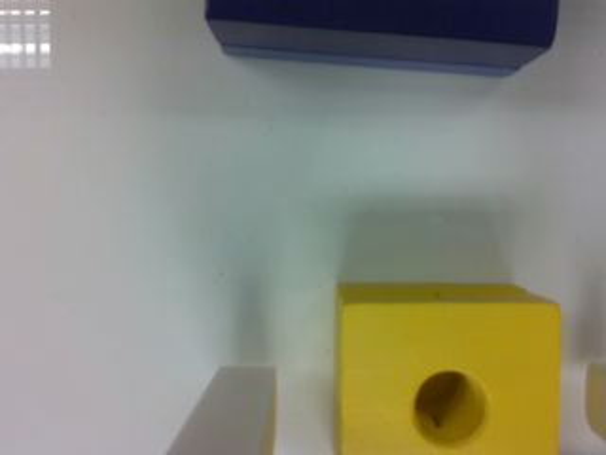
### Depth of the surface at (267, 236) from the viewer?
16.3 cm

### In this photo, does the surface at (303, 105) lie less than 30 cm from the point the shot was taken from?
yes

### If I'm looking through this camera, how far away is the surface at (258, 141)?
16.2 cm

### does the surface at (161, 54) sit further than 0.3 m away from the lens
no

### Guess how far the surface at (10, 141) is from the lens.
16.1 cm

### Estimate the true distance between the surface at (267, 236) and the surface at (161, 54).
5.8 cm

